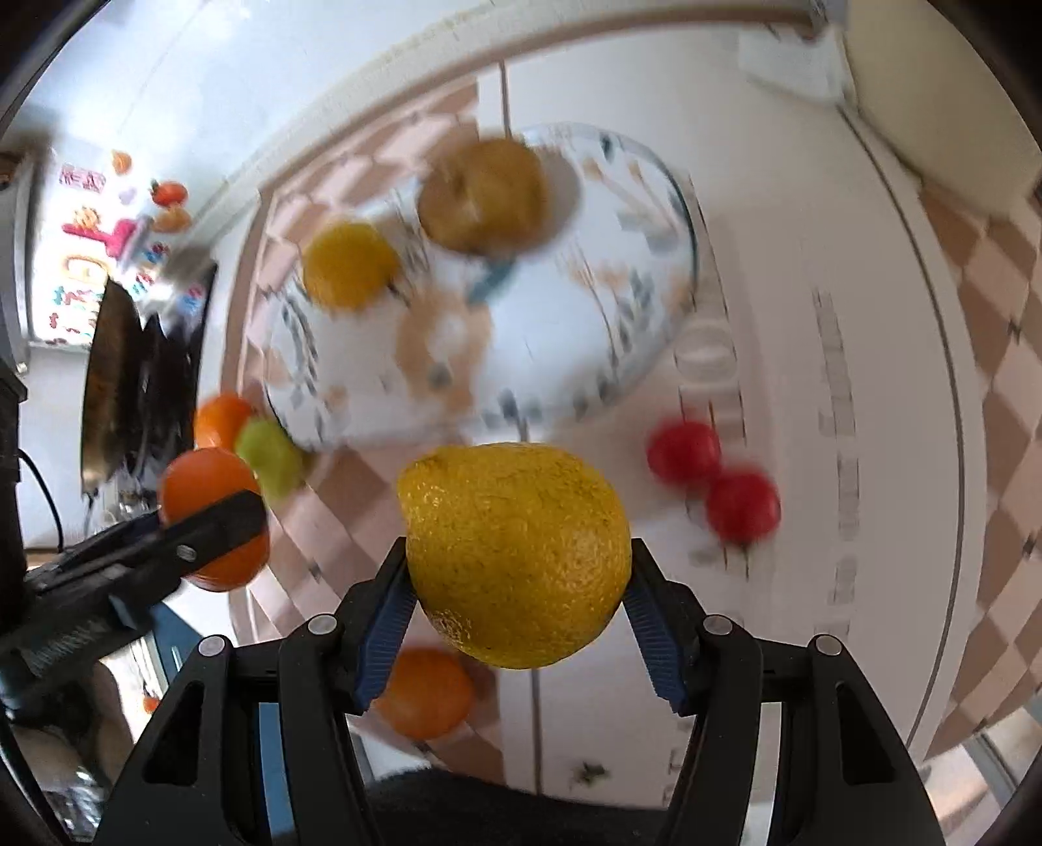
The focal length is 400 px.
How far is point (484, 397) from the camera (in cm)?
18.7
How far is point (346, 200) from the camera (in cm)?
27.1
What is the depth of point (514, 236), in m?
0.16
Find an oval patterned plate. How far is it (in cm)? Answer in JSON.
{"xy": [479, 345], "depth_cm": 19.7}
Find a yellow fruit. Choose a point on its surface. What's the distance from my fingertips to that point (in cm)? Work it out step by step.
Where the fingertips would meet: at (521, 552), depth ≈ 12.9 cm
Yellow fruit: at (519, 533), depth ≈ 8.3 cm
Forward = object depth − fingertip depth = 8.3 − 12.9 = -4.6 cm
Right of the fingertips ≈ -0.1 cm
Down from the fingertips ≈ -1.7 cm
Distance = √(forward² + right² + down²) = √((-4.6)² + (-0.1)² + (-1.7)²) = 4.9 cm
